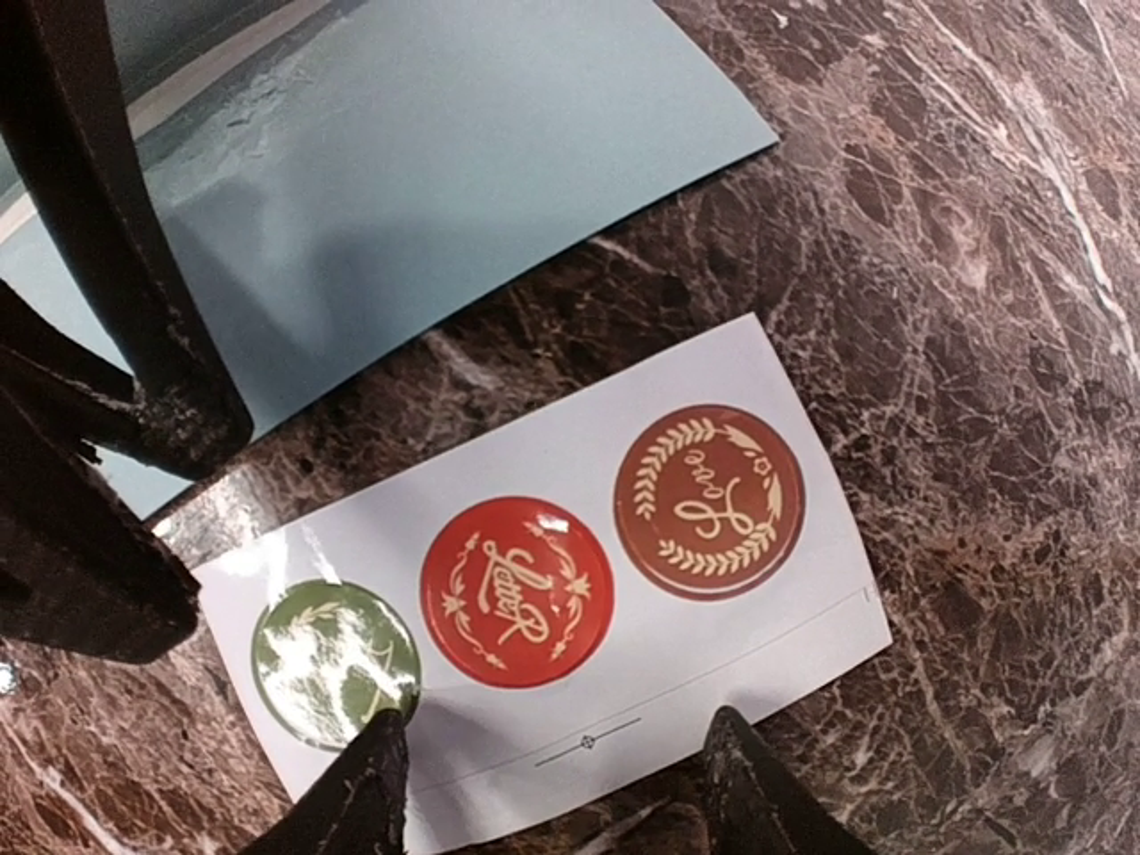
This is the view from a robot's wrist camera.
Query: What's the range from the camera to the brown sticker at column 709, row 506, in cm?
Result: I'd estimate 10.1 cm.
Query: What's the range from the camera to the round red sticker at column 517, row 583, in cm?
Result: I'd estimate 9.9 cm.
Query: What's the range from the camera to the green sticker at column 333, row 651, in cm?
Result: I'd estimate 9.8 cm.
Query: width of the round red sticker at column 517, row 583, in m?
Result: Probably around 0.032 m.
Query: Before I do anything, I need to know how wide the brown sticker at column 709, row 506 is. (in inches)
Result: Maybe 1.3 in.
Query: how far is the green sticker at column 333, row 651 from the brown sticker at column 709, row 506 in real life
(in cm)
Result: That's roughly 7.0 cm.
